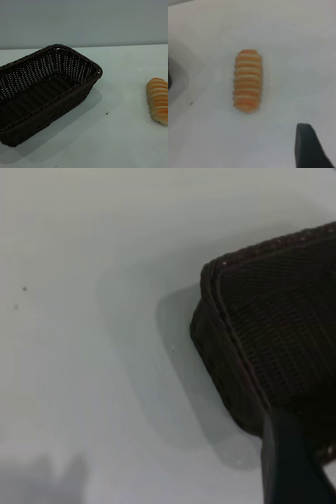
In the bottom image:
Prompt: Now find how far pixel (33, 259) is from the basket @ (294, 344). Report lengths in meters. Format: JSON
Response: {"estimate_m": 0.297}

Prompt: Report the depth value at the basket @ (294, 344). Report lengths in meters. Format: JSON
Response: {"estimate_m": 0.489}

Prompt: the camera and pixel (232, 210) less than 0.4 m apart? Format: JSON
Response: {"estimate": false}

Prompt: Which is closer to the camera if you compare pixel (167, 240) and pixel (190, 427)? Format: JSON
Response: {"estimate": "pixel (190, 427)"}

